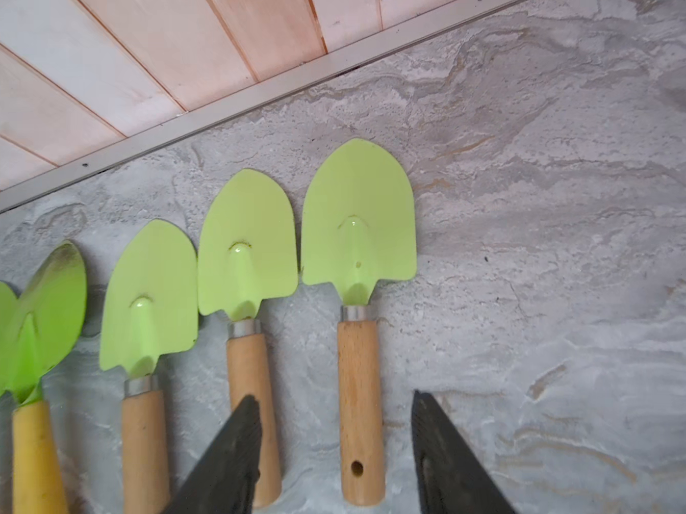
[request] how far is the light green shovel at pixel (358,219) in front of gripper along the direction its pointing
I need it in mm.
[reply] About 124 mm along the axis.
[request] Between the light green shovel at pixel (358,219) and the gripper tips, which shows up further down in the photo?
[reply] The gripper tips are further down in the photo.
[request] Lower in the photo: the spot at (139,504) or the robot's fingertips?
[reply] The spot at (139,504) is lower in the photo.
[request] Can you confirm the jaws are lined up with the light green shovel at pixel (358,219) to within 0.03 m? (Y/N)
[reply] Y.
